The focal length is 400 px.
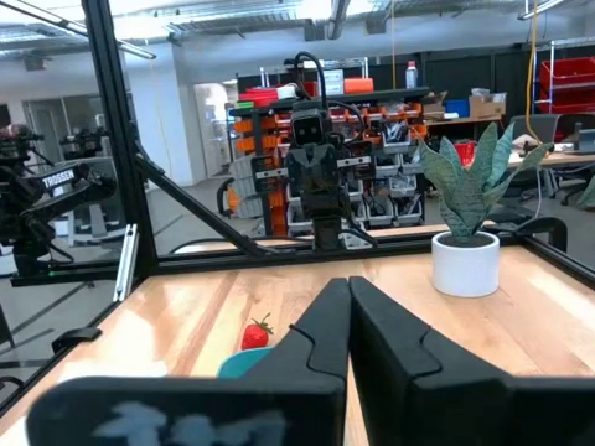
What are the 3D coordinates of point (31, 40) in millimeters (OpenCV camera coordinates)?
(-2880, -1981, 4369)

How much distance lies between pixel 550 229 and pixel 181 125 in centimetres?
456.9

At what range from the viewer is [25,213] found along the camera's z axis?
75.3 centimetres

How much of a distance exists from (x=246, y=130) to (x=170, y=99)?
2544 mm

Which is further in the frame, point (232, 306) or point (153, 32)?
point (153, 32)

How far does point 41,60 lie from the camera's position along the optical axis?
14.582ft

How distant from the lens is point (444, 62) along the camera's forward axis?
3.555m

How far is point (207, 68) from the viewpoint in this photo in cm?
464.2

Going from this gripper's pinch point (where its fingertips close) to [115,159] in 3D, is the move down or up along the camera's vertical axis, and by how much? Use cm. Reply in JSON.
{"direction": "up", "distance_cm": 13.2}

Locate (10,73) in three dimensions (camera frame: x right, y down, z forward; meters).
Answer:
(-3.172, -1.652, 4.463)

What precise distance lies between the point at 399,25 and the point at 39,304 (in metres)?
4.207

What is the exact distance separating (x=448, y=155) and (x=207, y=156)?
4.574 meters

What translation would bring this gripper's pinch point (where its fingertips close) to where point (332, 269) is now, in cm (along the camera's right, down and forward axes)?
(5.1, 6.4, 61.1)

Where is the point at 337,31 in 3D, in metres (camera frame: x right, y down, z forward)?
(0.437, -2.077, 4.338)

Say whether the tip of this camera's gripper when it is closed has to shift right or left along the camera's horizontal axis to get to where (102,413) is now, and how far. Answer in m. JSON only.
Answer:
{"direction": "left", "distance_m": 0.030}

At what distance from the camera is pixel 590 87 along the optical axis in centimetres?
327.3

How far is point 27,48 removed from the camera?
4391 mm

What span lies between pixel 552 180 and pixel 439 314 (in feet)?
11.181

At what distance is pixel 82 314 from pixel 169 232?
3.886ft

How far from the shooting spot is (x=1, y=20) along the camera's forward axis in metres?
4.231

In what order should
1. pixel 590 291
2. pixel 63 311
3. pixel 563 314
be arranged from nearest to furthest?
pixel 563 314
pixel 590 291
pixel 63 311

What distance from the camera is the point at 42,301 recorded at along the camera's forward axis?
2725 mm

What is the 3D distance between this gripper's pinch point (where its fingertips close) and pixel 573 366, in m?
0.414

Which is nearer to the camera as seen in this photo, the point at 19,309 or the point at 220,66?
the point at 19,309

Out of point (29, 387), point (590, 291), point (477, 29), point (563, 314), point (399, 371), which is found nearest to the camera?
point (399, 371)

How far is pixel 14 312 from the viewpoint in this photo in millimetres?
2574

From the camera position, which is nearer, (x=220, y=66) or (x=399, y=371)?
(x=399, y=371)
